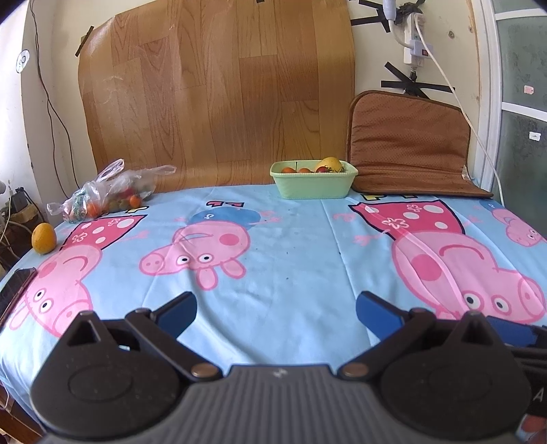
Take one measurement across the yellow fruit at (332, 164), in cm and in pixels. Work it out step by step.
Real size ≈ 5.6 cm
Edges: (317, 163), (342, 165)
Apparent size = sqrt((342 - 317)^2 + (165 - 163)^2) = 25 px
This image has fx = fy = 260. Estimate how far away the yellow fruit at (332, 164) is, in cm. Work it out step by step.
Depth = focal length * real size / apparent size = 260 * 5.6 / 25 = 58.2 cm
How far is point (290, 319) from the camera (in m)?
0.23
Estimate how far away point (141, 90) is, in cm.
51.6
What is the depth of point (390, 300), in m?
0.24
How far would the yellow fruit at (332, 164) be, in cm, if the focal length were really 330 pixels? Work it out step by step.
Depth = focal length * real size / apparent size = 330 * 5.6 / 25 = 73.9 cm
